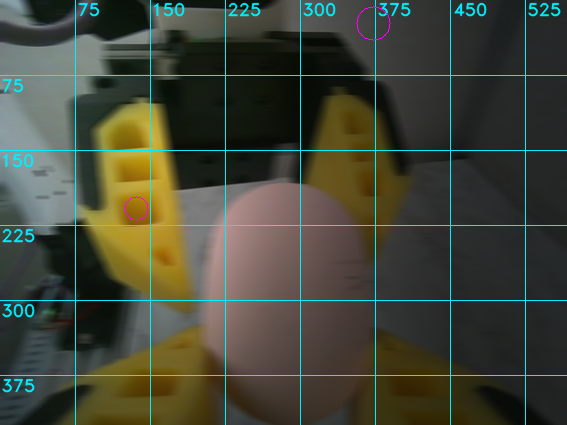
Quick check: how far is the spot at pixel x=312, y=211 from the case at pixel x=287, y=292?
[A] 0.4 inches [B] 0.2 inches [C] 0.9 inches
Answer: [C]
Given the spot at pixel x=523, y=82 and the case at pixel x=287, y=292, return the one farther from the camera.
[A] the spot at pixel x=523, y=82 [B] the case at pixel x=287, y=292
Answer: [A]
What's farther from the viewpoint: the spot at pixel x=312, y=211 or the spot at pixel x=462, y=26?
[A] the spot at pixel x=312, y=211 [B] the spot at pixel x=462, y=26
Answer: [B]
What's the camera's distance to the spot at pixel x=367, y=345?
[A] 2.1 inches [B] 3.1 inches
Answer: [B]
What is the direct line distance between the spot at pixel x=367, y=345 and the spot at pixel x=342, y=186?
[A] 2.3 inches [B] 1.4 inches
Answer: [A]
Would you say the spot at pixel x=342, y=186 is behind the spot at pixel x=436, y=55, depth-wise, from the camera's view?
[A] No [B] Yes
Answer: [A]
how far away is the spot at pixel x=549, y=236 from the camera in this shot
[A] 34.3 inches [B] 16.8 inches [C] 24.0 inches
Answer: [C]
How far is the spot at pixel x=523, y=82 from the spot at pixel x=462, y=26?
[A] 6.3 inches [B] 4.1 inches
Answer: [A]
